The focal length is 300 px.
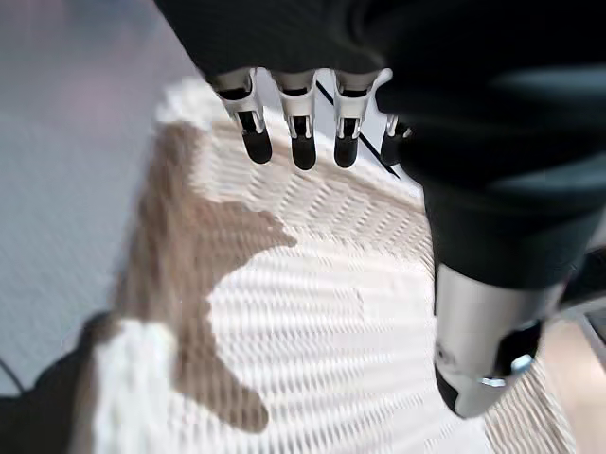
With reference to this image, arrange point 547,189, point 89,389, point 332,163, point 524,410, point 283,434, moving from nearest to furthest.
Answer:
point 547,189 < point 89,389 < point 283,434 < point 332,163 < point 524,410

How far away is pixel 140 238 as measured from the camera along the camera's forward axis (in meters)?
0.11

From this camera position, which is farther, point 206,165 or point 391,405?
point 391,405

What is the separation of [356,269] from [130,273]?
174 mm

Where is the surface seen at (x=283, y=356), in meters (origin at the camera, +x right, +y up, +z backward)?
(-0.015, -0.063, -0.165)

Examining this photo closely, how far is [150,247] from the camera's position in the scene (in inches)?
4.17

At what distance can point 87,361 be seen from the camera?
13.2 cm

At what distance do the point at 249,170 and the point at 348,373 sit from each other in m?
0.14

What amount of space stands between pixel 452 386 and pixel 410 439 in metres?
0.15

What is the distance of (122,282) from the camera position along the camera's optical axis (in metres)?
0.10

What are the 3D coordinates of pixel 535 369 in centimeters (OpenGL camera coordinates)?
(20.7, -11.5, -27.3)

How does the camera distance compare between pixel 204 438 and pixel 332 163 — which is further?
pixel 332 163

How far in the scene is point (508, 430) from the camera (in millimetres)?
259

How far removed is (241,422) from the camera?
5.36 inches

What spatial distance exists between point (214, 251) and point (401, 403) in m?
0.17

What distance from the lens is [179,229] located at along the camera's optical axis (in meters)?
0.12

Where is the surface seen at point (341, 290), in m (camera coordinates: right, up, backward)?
(0.023, -0.035, -0.219)

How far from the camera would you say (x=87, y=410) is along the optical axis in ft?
0.27

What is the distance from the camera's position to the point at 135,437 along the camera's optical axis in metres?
0.08

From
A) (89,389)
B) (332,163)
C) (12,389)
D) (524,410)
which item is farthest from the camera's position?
(524,410)

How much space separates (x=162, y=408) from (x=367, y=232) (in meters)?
0.19

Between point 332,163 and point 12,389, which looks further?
point 332,163
